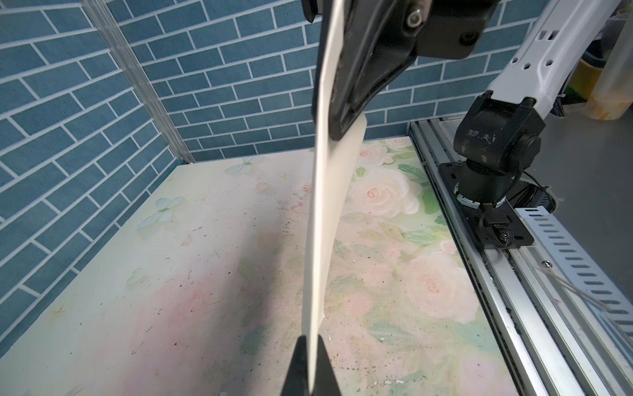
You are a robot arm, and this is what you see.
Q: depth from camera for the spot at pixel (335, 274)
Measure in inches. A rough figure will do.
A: 13in
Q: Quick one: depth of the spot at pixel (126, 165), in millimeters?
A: 587mm
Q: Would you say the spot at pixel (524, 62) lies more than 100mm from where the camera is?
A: yes
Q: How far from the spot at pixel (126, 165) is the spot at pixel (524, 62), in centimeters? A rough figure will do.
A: 80cm
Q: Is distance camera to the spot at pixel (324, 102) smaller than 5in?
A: yes
